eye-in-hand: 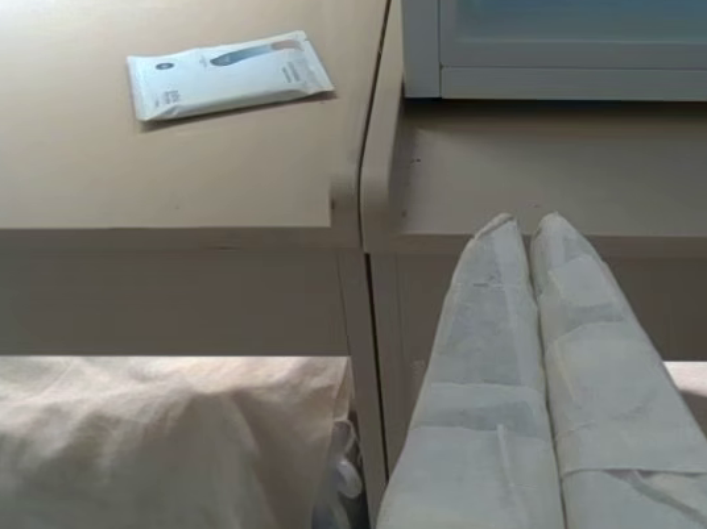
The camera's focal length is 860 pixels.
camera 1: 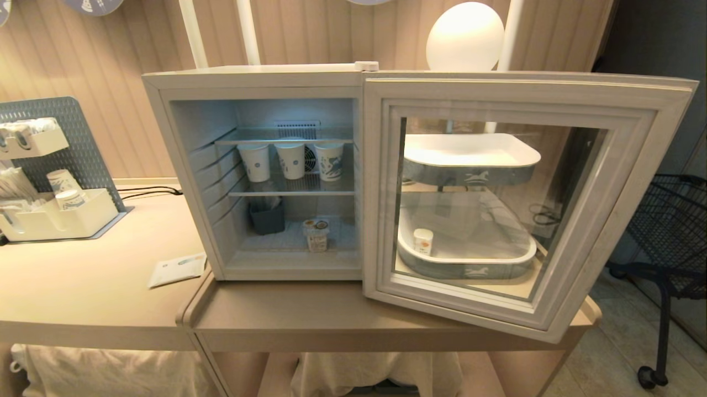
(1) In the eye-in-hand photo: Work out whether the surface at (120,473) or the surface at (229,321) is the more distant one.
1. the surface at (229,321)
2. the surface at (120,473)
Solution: 2
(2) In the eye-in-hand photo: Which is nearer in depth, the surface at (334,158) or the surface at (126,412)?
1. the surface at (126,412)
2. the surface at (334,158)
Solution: 2
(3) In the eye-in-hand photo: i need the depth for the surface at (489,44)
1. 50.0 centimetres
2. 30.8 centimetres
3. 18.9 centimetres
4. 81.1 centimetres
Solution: 1
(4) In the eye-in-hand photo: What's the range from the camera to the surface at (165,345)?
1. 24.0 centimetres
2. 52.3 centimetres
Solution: 2
